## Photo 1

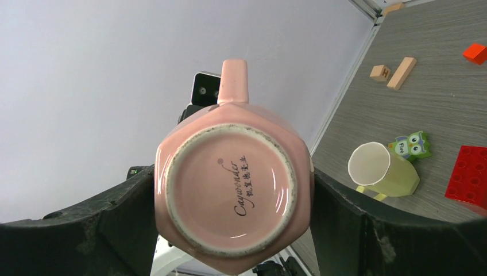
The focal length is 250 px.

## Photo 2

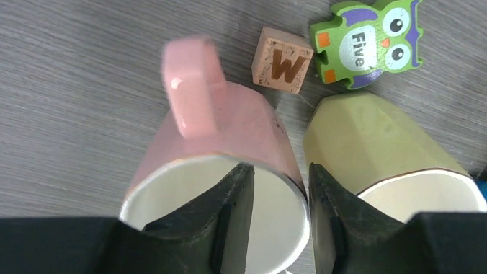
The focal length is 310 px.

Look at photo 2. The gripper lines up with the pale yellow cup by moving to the right.
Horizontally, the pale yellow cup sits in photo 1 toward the right.
